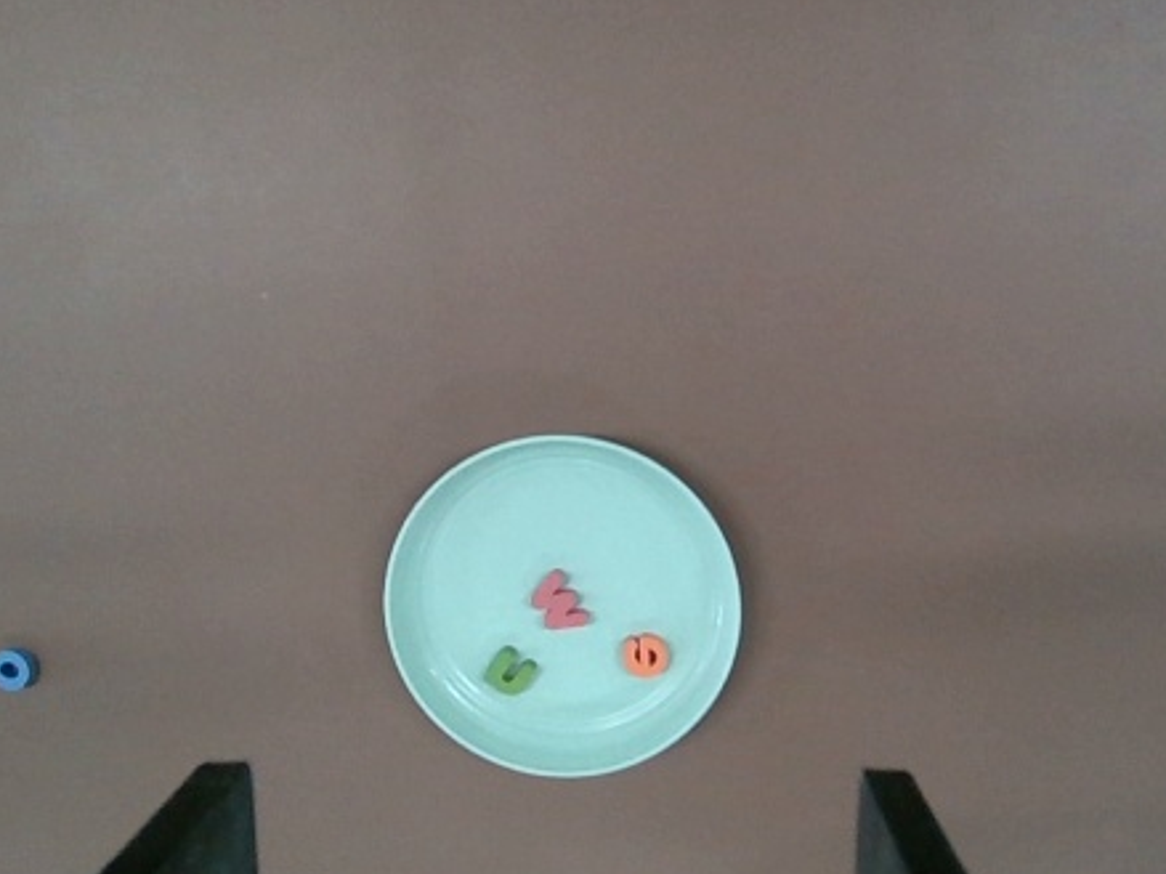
I'm curious how wide the green plate near (577, 506) is. Report lengths in cm. Number only. 19.8
How far into the scene is the green plate near (577, 506), counting from the camera? Report lengths in cm. Number only. 58.0
